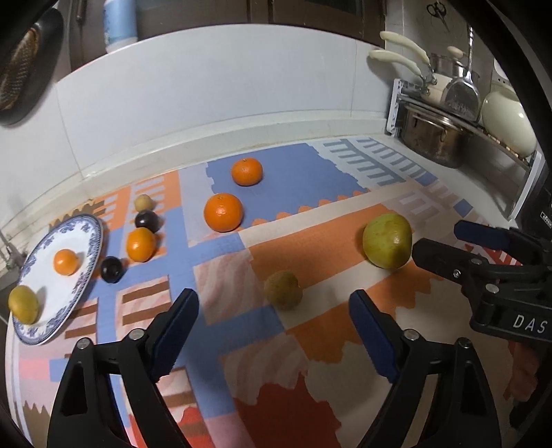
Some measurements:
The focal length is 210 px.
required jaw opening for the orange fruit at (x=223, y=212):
4.0 cm
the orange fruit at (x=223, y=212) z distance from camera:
19.9 cm
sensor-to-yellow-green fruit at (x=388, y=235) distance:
15.2 cm
